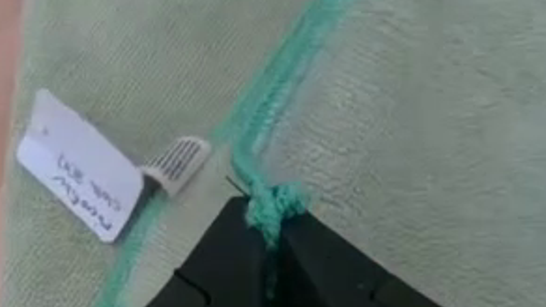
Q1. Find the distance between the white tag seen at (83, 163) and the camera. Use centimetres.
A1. 20.6 cm

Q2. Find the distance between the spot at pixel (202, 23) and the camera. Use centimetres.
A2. 24.8 cm

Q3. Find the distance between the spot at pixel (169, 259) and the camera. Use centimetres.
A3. 19.4 cm

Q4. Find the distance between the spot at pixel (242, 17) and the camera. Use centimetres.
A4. 24.9 cm

